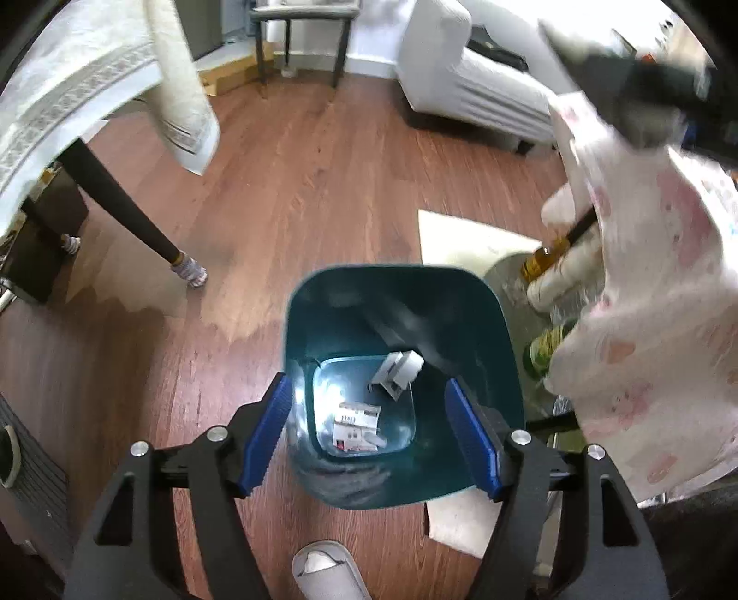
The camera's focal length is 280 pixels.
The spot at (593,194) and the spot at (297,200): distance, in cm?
64.4 centimetres

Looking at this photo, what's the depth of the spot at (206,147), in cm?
26.9 centimetres

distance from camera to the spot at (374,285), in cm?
31.0 centimetres

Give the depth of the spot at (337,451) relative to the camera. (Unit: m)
0.435 metres

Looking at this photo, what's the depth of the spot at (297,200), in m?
0.668 metres

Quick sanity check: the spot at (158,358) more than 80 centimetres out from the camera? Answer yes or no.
no

